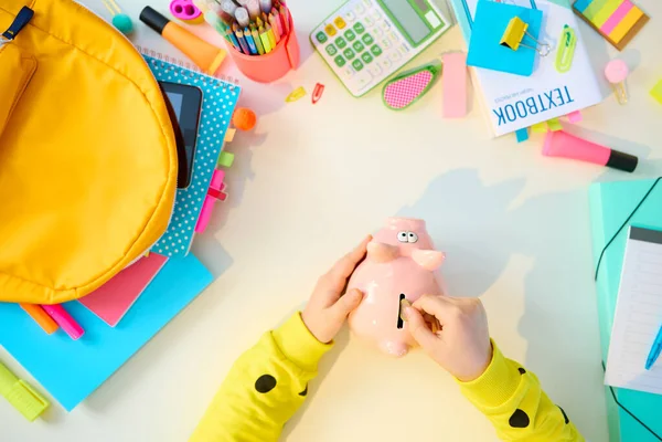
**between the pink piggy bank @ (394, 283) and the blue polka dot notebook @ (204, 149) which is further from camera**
the blue polka dot notebook

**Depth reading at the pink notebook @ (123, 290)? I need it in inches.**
35.9 inches

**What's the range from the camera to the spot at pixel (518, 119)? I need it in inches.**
35.8 inches

